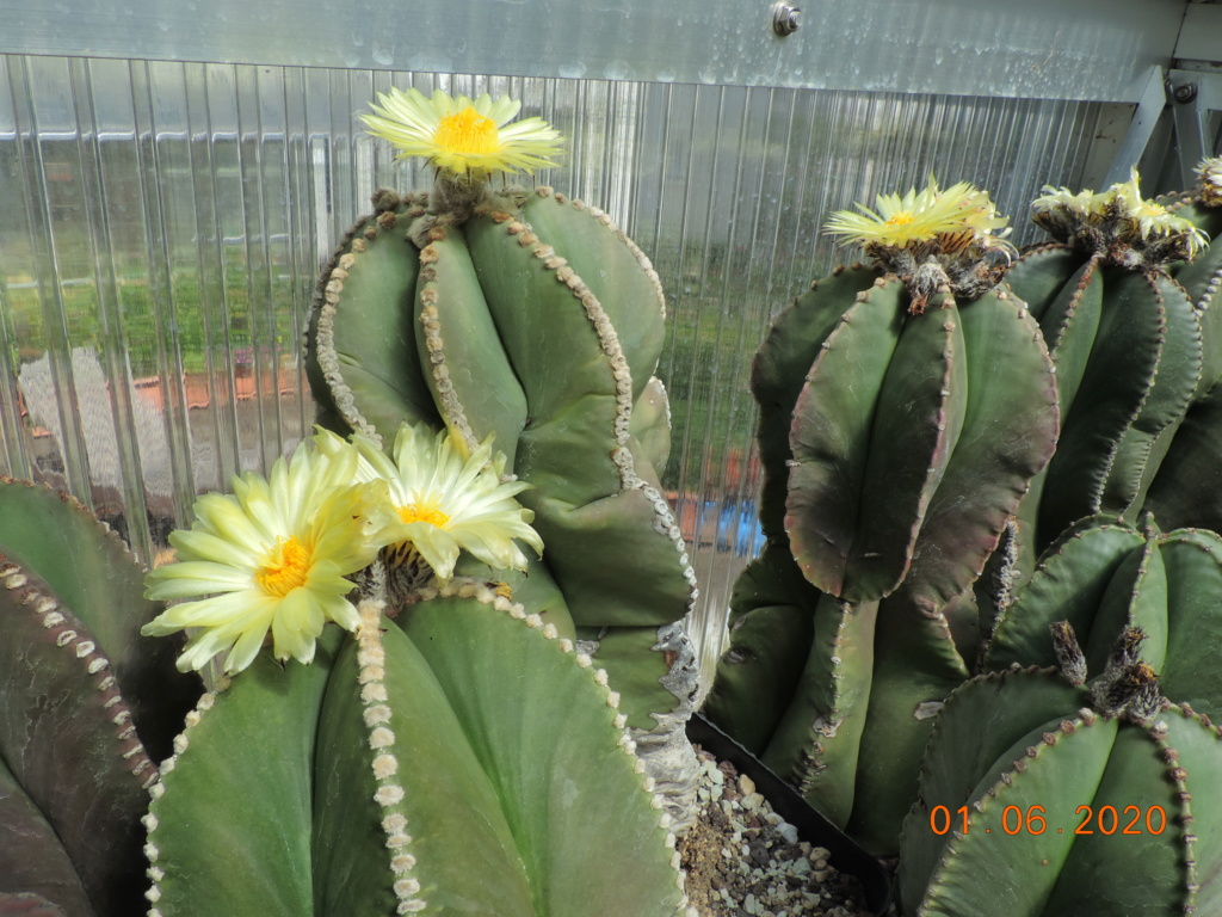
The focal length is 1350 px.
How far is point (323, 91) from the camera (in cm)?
47.9
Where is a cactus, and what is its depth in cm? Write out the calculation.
Location: (525, 379)
Opposite edges: (374, 110), (692, 785)
Apparent size = √((692 - 374)² + (785 - 110)²) = 746 px
True size ≈ 21.9 cm
Distance = focal length · true size / apparent size = 1350 · 21.9 / 746 = 39.6 cm
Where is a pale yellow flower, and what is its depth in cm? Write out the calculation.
Location: (271, 561)
Opposite edges: (149, 634), (384, 482)
Apparent size = √((384 - 149)² + (634 - 482)²) = 280 px
True size ≈ 6.3 cm
Distance = focal length · true size / apparent size = 1350 · 6.3 / 280 = 30.4 cm
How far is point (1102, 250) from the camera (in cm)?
52.1
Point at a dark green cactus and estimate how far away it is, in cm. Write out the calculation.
Location: (882, 514)
Opposite edges: (814, 802), (956, 186)
Apparent size = √((956 - 814)² + (802 - 186)²) = 632 px
True size ≈ 21.1 cm
Distance = focal length · true size / apparent size = 1350 · 21.1 / 632 = 45.1 cm
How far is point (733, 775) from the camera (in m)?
0.49
